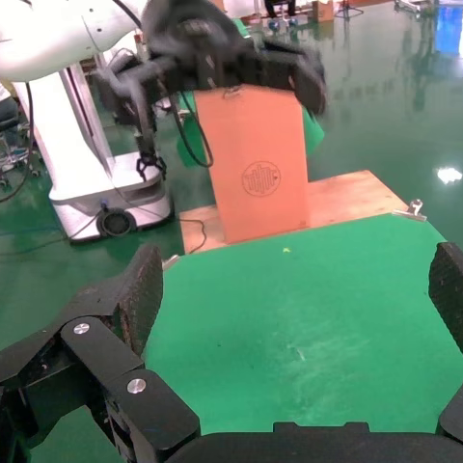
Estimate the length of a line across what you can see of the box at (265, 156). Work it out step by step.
True span ≈ 37.1 cm
Edge pixels: (210, 168), (305, 149)
Span in the image = √((305 − 210)² + (168 − 149)²) = 97 px
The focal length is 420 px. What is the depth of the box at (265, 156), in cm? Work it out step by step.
Depth = focal length × true span ÷ span in the image = 420 × 37.1 ÷ 97 = 160.6 cm
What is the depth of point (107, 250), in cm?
221.7
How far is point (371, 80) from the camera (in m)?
3.270
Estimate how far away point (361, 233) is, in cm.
86.6
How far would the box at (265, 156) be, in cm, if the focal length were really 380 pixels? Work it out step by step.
Depth = focal length × true span ÷ span in the image = 380 × 37.1 ÷ 97 = 145.3 cm
